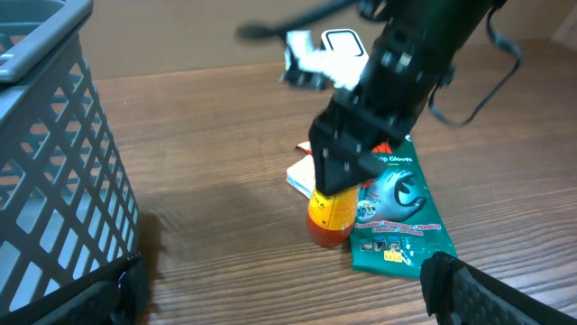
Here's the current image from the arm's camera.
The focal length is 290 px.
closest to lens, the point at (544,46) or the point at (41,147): the point at (41,147)
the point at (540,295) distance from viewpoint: 346 millimetres
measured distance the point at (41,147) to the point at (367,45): 761 millimetres
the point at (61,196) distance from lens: 205 millimetres
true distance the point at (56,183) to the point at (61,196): 14 millimetres
